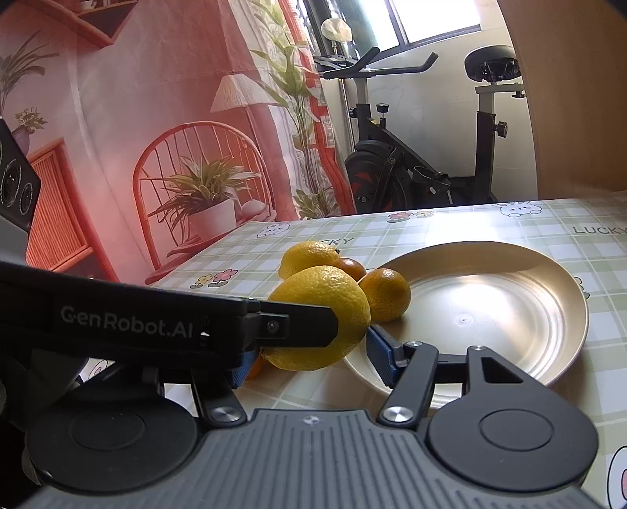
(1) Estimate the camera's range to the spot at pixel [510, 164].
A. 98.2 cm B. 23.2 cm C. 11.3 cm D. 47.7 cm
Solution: A. 98.2 cm
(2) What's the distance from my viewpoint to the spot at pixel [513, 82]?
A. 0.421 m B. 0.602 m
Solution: B. 0.602 m
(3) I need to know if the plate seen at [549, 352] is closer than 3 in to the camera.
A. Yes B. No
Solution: B. No
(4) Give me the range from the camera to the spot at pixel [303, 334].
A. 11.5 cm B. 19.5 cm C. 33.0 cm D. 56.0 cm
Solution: A. 11.5 cm
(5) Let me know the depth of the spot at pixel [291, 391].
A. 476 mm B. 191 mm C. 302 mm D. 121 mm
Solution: B. 191 mm
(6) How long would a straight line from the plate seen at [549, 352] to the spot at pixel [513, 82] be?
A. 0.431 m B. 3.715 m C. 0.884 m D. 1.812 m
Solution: C. 0.884 m
